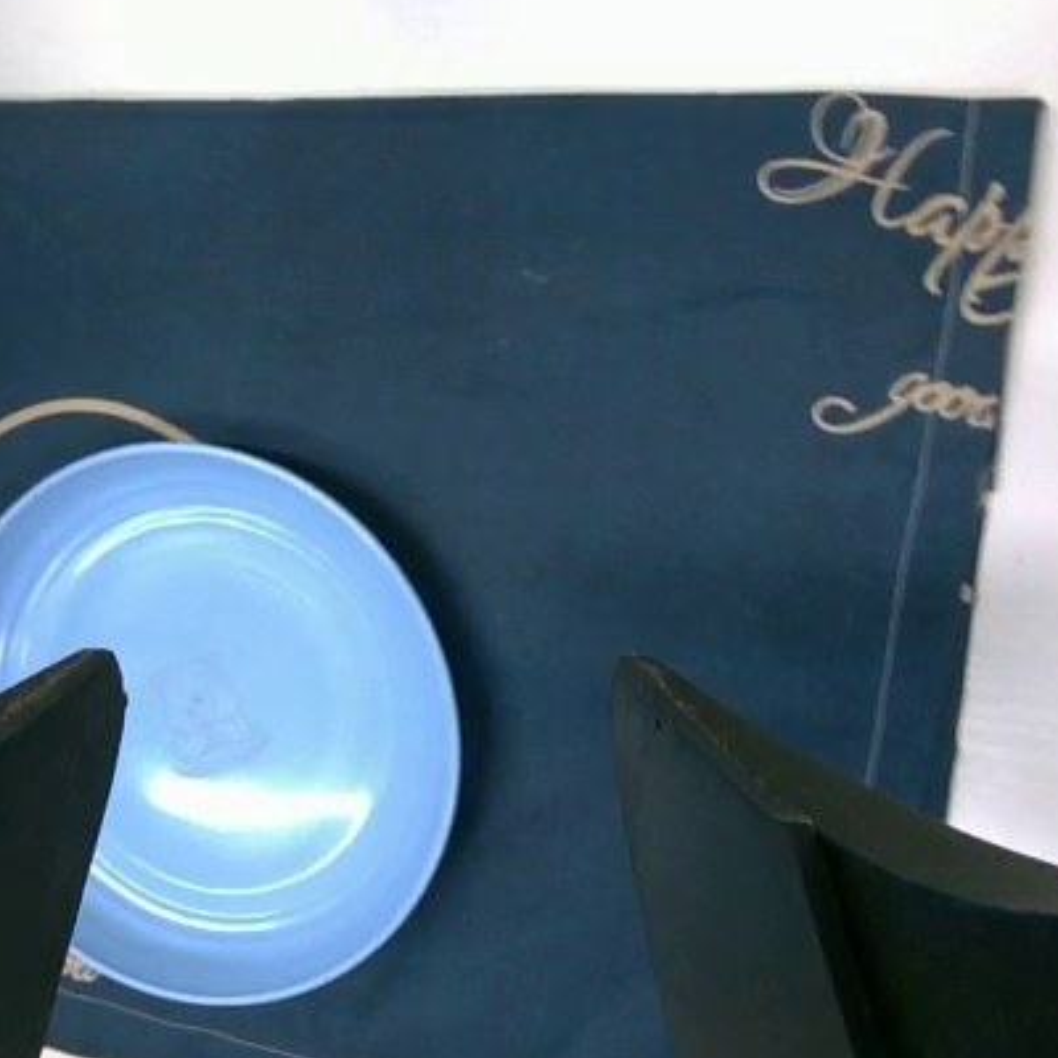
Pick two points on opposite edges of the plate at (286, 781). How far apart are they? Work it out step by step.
Actual span: about 19.8 cm
Edge pixels: (67, 466), (356, 962)
Apparent span = sqrt((356 - 67)^2 + (962 - 466)^2) = 574 px
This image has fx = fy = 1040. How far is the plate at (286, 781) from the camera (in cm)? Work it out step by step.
Depth = focal length * actual span / apparent span = 1040 * 19.8 / 574 = 35.9 cm
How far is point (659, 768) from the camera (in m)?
0.120
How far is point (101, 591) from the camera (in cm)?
38.3
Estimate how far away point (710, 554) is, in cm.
32.6
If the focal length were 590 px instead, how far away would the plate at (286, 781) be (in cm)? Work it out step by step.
Depth = focal length * actual span / apparent span = 590 * 19.8 / 574 = 20.4 cm
